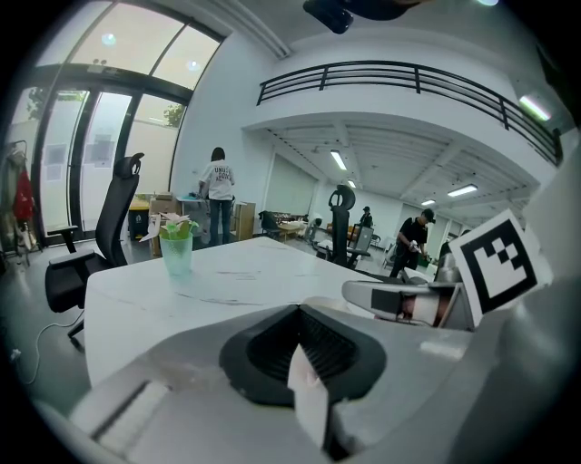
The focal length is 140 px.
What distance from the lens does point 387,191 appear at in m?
4.466

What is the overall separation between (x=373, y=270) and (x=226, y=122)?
4.842 m

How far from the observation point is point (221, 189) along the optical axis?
1.846 m

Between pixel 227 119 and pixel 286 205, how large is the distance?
10.081ft

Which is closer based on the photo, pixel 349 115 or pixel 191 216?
pixel 349 115

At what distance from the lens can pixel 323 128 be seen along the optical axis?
2.280 m

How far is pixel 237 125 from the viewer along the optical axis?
2.316 m

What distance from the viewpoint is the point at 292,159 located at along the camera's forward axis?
4024 mm

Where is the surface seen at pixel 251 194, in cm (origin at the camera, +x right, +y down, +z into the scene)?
(-105.4, -102.5, 326.1)

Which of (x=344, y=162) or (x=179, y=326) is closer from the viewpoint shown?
(x=179, y=326)

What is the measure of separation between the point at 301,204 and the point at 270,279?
16.943 feet

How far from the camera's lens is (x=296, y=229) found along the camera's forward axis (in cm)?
429.5

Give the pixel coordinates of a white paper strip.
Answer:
(307,399)

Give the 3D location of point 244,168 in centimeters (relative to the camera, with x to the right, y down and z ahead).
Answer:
(-111.3, -154.6, 285.9)

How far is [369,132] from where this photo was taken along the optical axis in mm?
1973

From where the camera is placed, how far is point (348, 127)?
80.17 inches

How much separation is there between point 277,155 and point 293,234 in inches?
99.94

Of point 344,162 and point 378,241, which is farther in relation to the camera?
point 378,241
